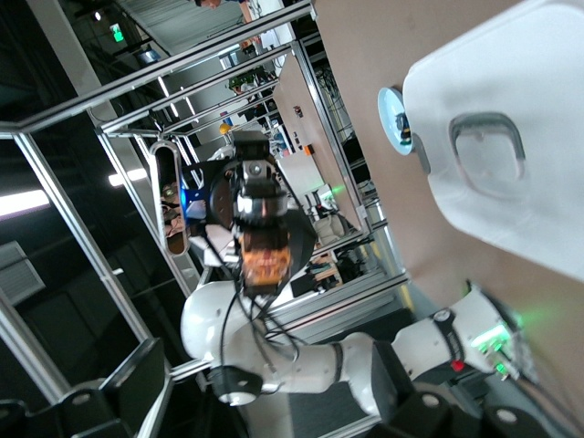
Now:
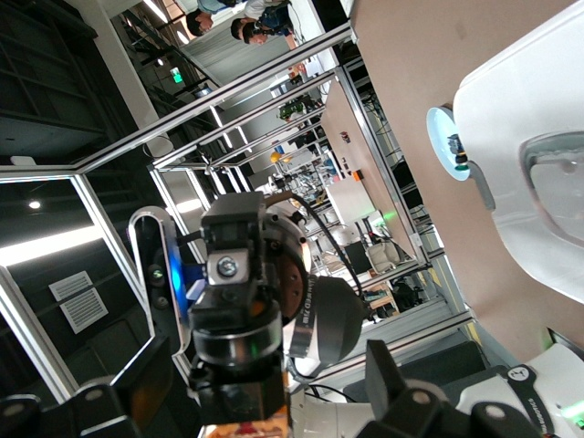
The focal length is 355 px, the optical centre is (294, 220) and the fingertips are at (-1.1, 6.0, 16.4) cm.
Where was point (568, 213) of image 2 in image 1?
[478, 171]
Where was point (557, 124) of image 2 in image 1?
[475, 105]
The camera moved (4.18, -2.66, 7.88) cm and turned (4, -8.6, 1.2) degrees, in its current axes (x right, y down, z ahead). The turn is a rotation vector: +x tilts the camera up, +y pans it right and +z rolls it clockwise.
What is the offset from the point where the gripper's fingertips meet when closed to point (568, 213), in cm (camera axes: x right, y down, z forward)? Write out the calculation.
Match in image 1: (478, 171)
Lens distortion: small
Corrected for the turn = (478, 171) rotated by (-4, 8.6, -1.2) degrees = (549, 188)
Disparity in y = 188 - 213 = -25 px
Pixels from centre = 188 - 220 = -32 px
Depth = (focal length * move down - pixels from centre * move ahead) / disparity = (355 * (-2.66) - (-32) * 7.88) / (-25) = (-944.3 - (-252.16)) / (-25) = -692.14 / (-25) = 27.7 cm
Right of the camera: about 21.7 cm
Down from the camera: about -0.6 cm
Offset = (right, down, depth) - fingertips = (21.7, -0.6, 27.7) - (-1.1, 6.0, 16.4) = (22.8, -6.6, 11.3) cm
If I closed now, would that point be between the fingertips? no
